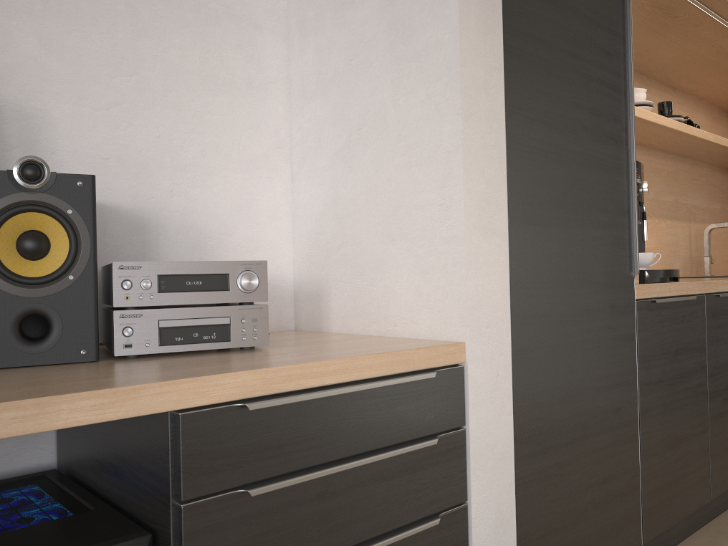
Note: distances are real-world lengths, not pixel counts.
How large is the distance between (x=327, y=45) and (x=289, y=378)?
0.97 meters

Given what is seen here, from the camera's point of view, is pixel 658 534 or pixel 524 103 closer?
pixel 524 103

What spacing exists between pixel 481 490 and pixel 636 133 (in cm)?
215

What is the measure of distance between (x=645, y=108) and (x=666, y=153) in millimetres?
791

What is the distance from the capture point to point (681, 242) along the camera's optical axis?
345 centimetres

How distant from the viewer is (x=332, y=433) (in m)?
1.06

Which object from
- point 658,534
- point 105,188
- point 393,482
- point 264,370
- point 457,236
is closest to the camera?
point 264,370

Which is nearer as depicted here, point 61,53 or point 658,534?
point 61,53

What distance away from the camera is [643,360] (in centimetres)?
182

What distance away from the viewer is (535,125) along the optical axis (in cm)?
148

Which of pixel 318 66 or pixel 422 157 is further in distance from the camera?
pixel 318 66

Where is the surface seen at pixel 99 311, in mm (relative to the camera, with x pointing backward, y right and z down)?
(-1392, -580, 84)

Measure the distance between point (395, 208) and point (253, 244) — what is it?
428 mm

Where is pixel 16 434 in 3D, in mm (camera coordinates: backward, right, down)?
(-744, -407, 189)

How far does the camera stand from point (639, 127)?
109 inches

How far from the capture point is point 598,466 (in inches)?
64.3

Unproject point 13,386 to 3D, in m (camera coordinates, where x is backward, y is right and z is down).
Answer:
(-0.85, -0.47, 0.15)

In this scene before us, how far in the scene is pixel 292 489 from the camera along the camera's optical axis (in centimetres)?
100

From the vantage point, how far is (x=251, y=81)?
167 centimetres

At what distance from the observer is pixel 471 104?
132 centimetres

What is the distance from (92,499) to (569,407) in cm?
107

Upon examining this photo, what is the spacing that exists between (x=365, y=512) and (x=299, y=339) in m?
0.46

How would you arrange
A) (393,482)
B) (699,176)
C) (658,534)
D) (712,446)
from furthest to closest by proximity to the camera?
(699,176) → (712,446) → (658,534) → (393,482)
